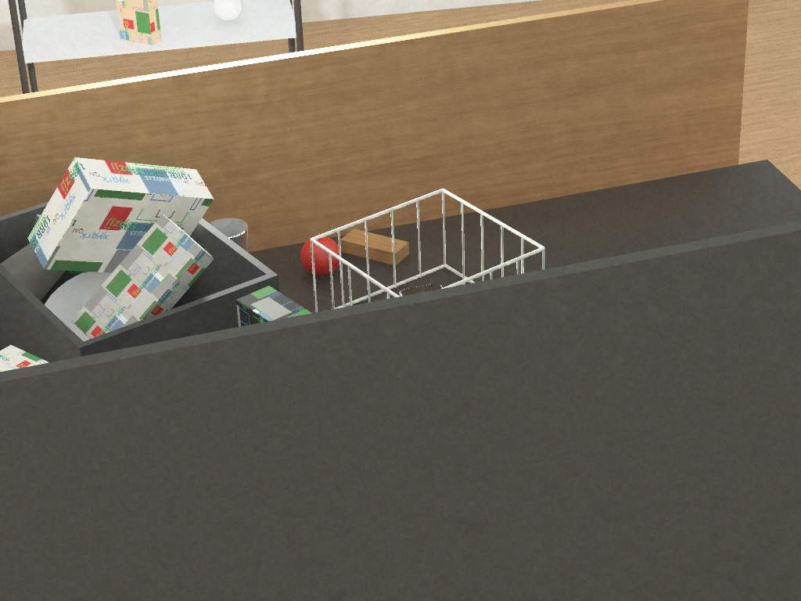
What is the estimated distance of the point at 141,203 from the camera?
2.536 metres

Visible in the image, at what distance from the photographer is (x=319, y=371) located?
2.066 m

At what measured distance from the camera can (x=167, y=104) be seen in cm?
299.1

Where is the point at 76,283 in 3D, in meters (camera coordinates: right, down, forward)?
(-0.471, -0.024, 2.673)

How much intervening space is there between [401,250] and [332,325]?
3.070 ft

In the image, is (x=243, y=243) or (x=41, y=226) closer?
(x=41, y=226)

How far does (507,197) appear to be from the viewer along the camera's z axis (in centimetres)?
327.0

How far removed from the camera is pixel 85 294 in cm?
267.0

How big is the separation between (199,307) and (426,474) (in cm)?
44.9

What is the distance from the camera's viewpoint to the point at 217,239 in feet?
8.566

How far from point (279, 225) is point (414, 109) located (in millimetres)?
306

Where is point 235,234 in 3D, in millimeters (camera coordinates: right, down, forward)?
(-262, -105, 2928)

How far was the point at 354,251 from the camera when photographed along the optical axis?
2993mm

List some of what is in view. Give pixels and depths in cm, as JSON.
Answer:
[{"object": "block", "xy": [375, 246], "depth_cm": 297.2}]

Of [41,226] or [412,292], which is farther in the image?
[412,292]

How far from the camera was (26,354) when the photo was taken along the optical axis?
92.89 inches

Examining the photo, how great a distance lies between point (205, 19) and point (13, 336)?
2067mm
